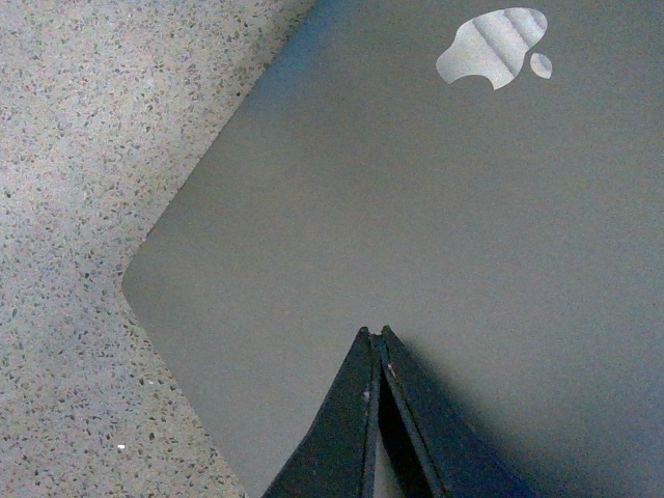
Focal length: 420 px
pixel (601, 436) z-depth - 8 cm
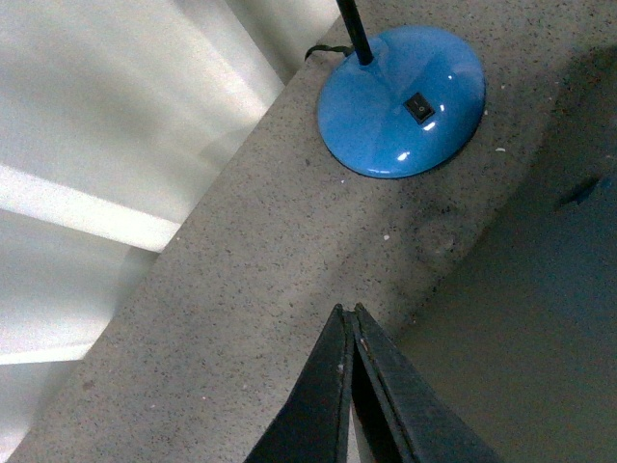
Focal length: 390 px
pixel (231, 420) z-depth - 31 cm
